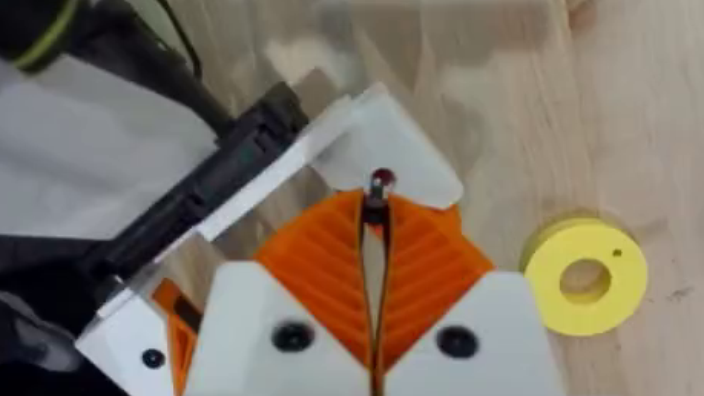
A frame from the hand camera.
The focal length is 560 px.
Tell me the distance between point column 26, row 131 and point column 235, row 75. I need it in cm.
25.8 cm

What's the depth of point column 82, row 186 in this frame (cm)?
16.8 cm

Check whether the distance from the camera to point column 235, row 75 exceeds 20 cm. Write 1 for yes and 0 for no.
1

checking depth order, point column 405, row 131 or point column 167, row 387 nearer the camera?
point column 405, row 131

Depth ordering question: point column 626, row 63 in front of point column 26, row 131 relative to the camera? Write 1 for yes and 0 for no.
0

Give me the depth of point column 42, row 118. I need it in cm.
13.6 cm

